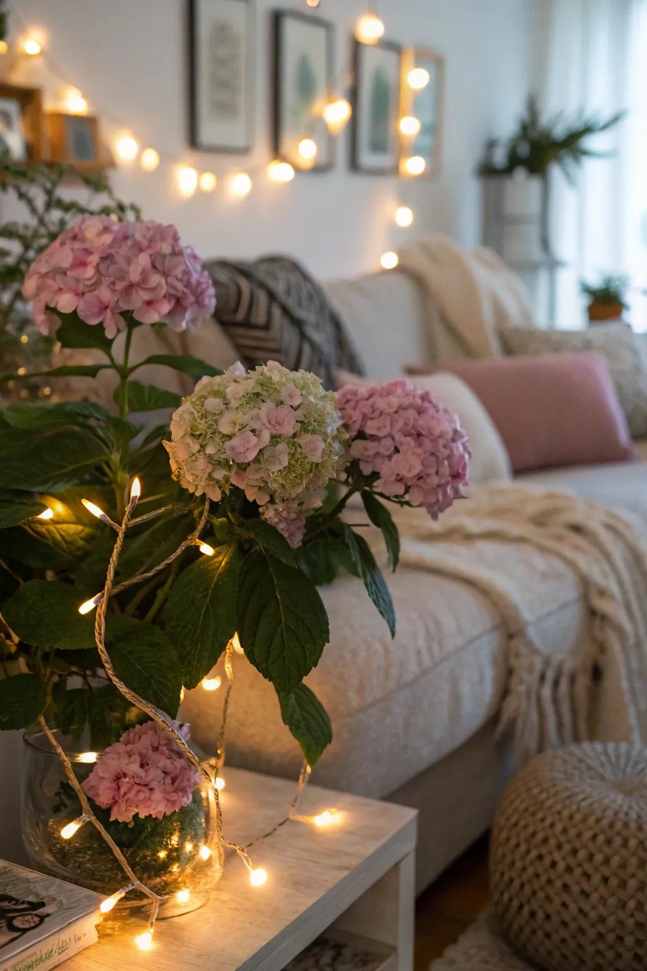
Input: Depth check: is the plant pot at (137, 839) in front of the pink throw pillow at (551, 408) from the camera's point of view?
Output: Yes.
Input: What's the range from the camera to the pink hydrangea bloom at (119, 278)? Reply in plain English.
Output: The pink hydrangea bloom at (119, 278) sits 167.0 centimeters from the camera.
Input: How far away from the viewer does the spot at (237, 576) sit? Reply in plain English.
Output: Measured from the camera, the spot at (237, 576) is 159.7 centimeters away.
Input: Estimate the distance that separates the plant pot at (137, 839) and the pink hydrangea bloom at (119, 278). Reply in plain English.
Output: In the real scene, the plant pot at (137, 839) and the pink hydrangea bloom at (119, 278) are separated by 53.6 centimeters, point to point.
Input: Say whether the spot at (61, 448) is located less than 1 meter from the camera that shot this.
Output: No.
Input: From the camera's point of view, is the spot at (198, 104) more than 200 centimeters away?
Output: Yes.
